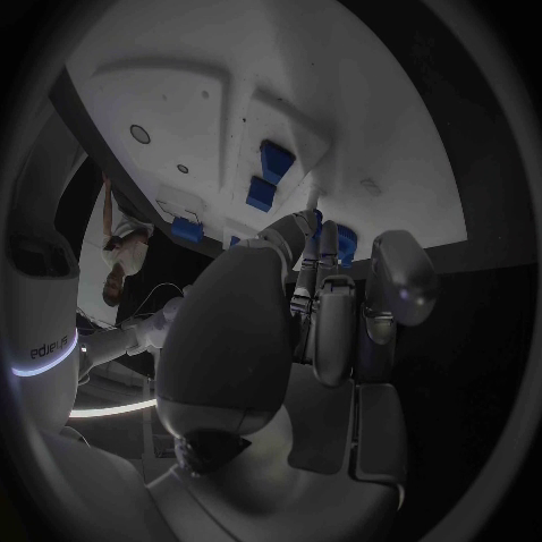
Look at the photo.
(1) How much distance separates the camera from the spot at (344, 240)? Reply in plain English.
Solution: The spot at (344, 240) appears at a camera distance of 171 millimetres.
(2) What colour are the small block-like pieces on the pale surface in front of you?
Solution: Dark blue.
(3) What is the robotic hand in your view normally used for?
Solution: It is normally used for gripping and handling objects.
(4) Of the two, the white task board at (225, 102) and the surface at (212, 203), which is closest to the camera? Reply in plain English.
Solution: Between the white task board at (225, 102) and the surface at (212, 203), the lens is nearest to the white task board at (225, 102).
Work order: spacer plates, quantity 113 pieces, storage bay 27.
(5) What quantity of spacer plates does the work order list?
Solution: The work order lists 113 pieces.
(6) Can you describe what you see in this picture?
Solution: A dim, round wide-angle view shows grey robot parts and a robotic hand near a pale surface with several blue pieces on it, with a person in a light top off to one side.
